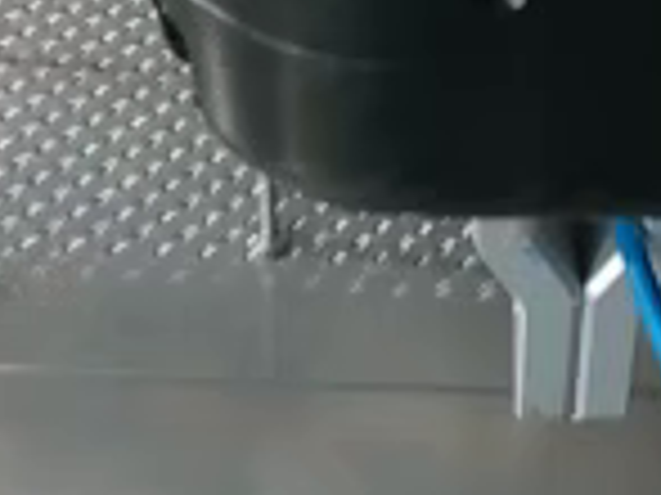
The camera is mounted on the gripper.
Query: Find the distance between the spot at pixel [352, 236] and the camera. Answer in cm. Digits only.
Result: 64.2
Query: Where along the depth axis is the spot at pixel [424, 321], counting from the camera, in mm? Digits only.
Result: 611
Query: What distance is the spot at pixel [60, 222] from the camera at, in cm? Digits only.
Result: 64.1
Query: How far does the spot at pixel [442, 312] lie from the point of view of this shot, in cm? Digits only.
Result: 61.3
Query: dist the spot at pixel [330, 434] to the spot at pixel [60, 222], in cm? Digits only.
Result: 16.6
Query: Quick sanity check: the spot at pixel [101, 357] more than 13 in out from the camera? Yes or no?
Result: Yes.
